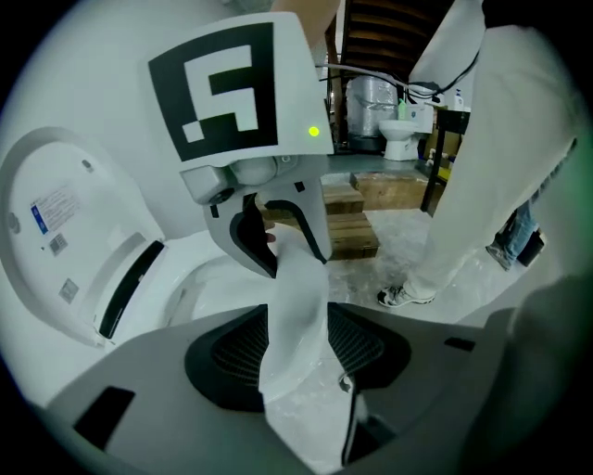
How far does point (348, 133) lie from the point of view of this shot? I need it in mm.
Approx. 1778 mm.
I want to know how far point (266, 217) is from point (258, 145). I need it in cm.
Approx. 100.2 cm.
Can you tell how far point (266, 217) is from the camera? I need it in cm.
Approx. 103.8 cm.
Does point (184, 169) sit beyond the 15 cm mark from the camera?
No.
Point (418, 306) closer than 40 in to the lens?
Yes.
